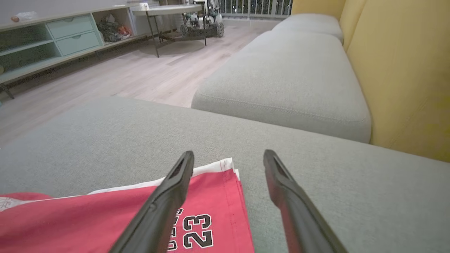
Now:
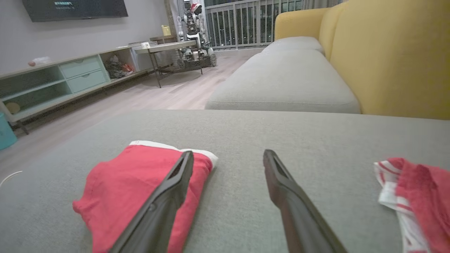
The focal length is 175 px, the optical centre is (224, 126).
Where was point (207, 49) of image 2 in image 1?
[215, 16]
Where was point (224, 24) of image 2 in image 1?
out of view
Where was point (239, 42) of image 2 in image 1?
[252, 10]
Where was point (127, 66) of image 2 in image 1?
[124, 28]
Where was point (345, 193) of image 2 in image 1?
out of view
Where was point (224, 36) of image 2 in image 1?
[236, 1]
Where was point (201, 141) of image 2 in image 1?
[159, 174]
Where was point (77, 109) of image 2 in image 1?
[68, 73]
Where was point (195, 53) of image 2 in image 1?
[201, 20]
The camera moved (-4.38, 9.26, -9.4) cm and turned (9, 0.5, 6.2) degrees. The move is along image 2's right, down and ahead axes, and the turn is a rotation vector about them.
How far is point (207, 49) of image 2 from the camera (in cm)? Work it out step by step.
In image 1: (215, 16)
Lens distortion: small
Corrected for the turn = (215, 16) rotated by (-9, -0.5, -6.2) degrees = (205, 53)
Disparity in y = 53 - 49 = 4 px, too small to triangulate
Depth ~ 282.5 cm
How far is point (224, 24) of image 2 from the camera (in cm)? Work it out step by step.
In image 1: out of view, so can't triangulate
Depth ~ 347.2 cm
